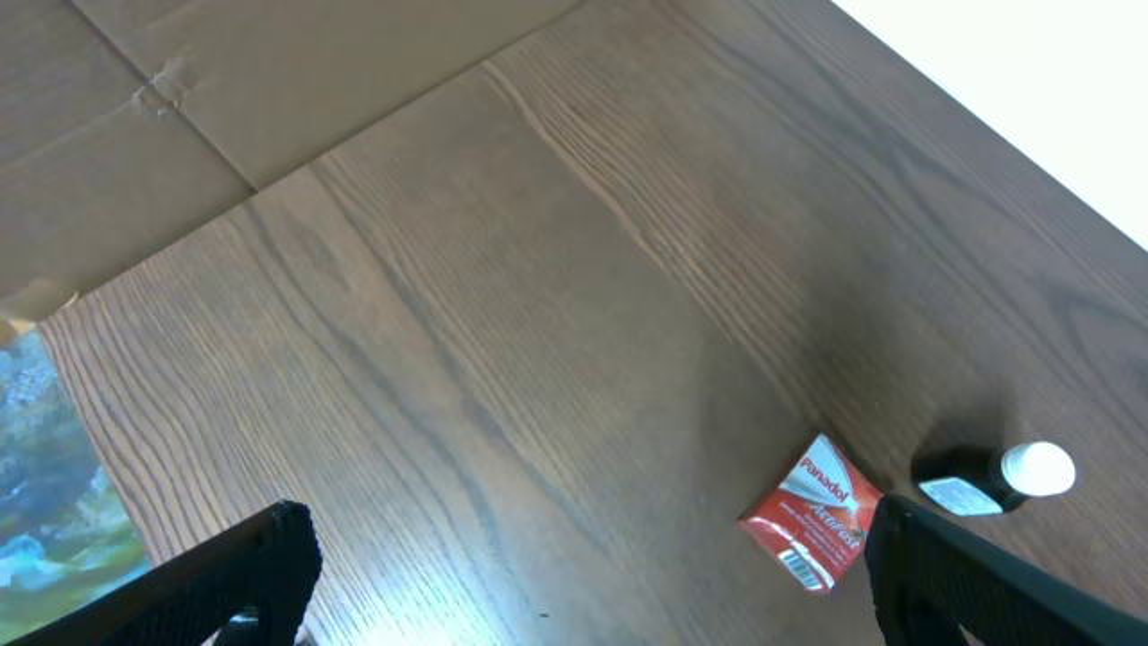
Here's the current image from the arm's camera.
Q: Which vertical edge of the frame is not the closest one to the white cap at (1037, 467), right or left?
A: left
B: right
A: A
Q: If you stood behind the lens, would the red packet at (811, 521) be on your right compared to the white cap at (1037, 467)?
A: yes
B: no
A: B
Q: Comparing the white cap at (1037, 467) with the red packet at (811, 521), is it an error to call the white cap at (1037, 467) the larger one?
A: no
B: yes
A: B
